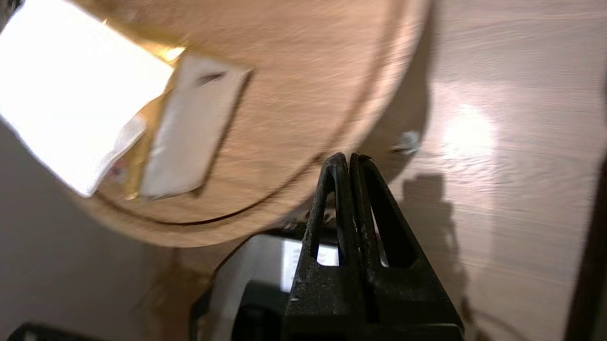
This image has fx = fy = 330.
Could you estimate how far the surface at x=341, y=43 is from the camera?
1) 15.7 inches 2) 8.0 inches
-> 2
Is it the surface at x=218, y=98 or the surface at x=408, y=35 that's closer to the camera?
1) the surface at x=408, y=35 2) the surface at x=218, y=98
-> 1
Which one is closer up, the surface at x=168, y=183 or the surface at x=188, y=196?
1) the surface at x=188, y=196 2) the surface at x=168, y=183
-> 2
